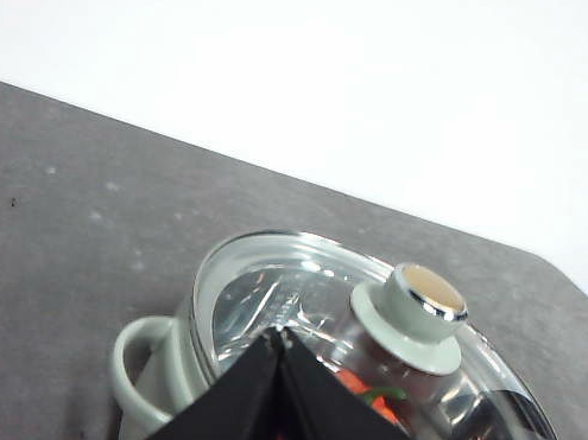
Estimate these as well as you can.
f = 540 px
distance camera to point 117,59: 74.3 cm
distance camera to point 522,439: 34.5 cm
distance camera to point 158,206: 62.4 cm
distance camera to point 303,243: 39.5 cm
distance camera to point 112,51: 73.5 cm
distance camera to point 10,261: 43.8 cm
